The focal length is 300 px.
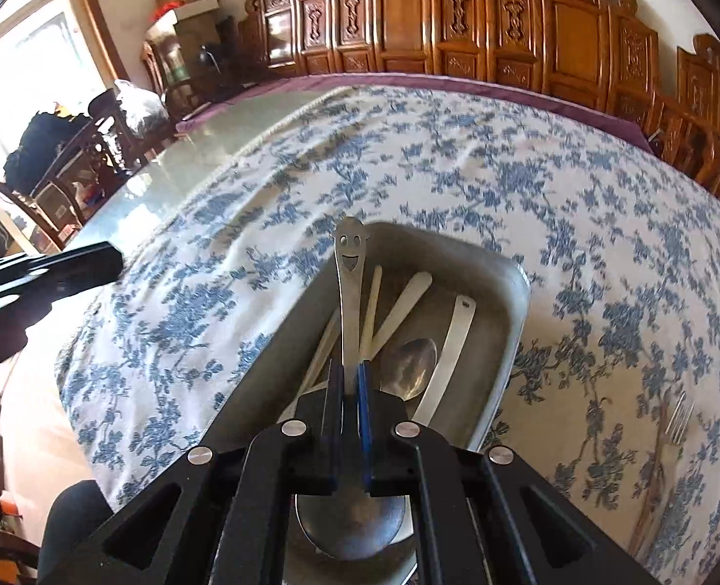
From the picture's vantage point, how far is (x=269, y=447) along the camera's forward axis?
6.9 cm

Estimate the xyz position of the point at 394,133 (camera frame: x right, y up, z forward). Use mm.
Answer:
(52, 233, 396)

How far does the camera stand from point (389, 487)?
65mm

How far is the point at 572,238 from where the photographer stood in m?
0.24

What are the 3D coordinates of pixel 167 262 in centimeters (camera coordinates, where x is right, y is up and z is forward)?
(-22.8, 3.6, 30.5)

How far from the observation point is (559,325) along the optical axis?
0.19 meters

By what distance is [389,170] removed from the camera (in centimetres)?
33.2

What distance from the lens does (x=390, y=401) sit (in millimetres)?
96

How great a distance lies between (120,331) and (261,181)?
0.26 meters

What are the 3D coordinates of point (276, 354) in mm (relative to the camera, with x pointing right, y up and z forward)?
(-48, -35, 165)

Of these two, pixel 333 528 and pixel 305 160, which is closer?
pixel 333 528

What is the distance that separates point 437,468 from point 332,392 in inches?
1.84

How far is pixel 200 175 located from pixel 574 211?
1.795ft

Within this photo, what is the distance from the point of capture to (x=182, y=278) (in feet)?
0.92

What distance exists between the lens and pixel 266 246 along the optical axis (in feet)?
0.94

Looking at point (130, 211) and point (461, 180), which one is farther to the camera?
point (130, 211)

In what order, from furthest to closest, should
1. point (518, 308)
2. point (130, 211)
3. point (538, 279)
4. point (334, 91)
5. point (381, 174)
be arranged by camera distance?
1. point (334, 91)
2. point (130, 211)
3. point (381, 174)
4. point (538, 279)
5. point (518, 308)

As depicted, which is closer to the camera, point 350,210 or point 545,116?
point 350,210

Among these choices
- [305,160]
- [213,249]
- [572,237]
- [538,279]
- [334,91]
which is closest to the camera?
[538,279]

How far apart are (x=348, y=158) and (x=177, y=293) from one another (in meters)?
0.27

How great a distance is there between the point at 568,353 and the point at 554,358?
13 mm

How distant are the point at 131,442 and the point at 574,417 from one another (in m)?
0.34

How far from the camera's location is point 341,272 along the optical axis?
0.15 m
